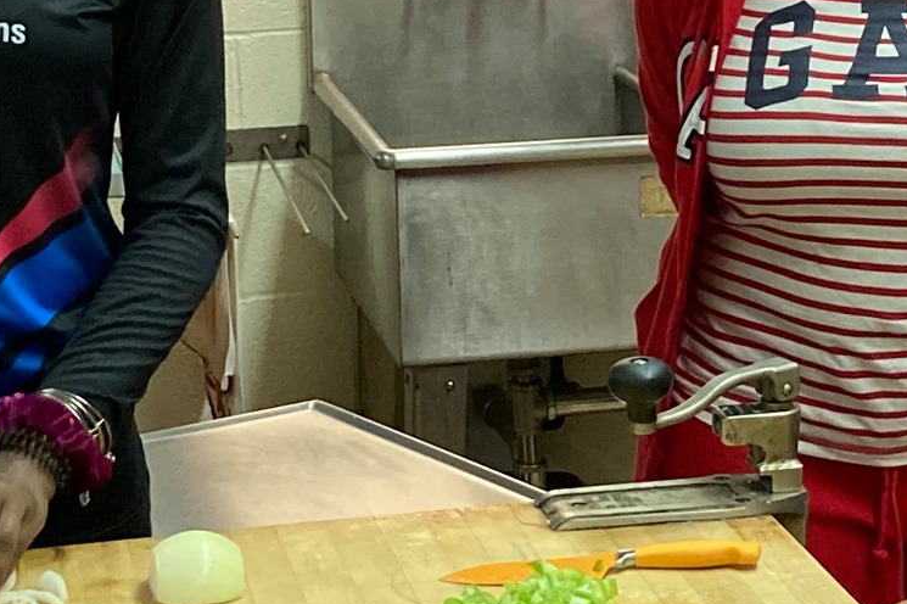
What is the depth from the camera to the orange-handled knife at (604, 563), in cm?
170.5
